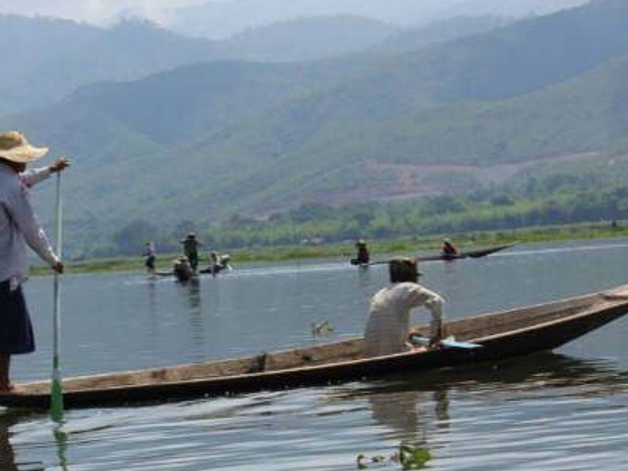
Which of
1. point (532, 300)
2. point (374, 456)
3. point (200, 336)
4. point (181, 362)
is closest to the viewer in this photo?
point (374, 456)

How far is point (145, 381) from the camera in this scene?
24.5 meters

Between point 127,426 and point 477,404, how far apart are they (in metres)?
4.30

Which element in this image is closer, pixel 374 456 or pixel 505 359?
pixel 374 456

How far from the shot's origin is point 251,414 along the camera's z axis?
21257 mm

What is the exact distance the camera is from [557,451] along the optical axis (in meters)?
16.3

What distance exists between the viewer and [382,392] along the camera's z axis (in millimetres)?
22574

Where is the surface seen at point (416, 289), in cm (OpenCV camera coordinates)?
(141, 74, 2358)

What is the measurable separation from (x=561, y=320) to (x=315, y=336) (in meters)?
12.9

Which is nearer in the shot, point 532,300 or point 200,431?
point 200,431

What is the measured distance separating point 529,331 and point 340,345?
2915 millimetres

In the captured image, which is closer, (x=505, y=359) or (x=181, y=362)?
(x=505, y=359)

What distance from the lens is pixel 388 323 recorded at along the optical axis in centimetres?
2392

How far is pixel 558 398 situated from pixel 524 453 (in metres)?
4.94

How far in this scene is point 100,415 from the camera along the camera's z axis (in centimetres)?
2218

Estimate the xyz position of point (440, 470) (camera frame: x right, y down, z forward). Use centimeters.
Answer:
(114, 212, 1550)

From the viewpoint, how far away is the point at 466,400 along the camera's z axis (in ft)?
70.0

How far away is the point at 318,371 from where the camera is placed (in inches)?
913

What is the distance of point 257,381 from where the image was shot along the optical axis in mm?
23082

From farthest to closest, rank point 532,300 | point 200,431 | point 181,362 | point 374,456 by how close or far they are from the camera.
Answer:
point 532,300, point 181,362, point 200,431, point 374,456

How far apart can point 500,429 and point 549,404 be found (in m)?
2.37

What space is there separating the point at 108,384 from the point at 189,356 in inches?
392

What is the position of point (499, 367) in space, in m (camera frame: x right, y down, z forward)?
(2.72, 1.94, 25.23)
